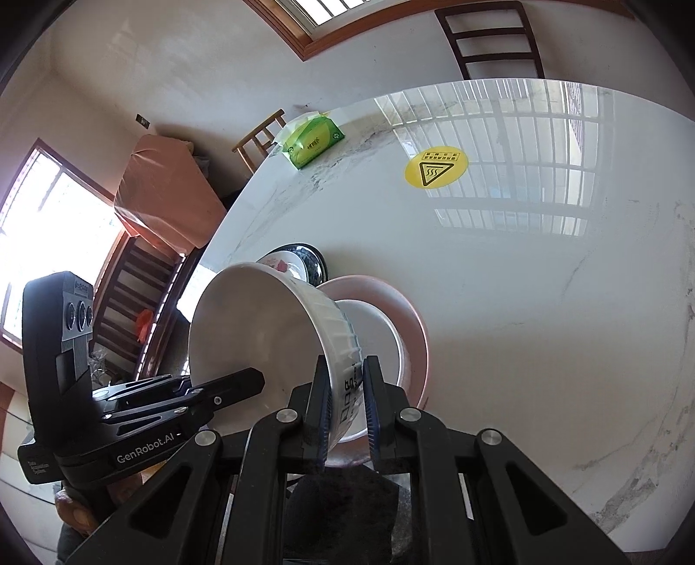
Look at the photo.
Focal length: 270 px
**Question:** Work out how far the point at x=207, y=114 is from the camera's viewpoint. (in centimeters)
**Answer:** 143 centimeters

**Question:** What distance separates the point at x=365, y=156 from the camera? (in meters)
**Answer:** 0.44 meters

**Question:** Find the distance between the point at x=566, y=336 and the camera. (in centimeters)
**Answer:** 17 centimeters

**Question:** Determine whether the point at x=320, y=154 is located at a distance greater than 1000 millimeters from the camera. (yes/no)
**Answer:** no

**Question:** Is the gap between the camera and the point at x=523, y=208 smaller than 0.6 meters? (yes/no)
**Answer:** yes

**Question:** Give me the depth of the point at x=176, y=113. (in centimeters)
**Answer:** 145 centimeters

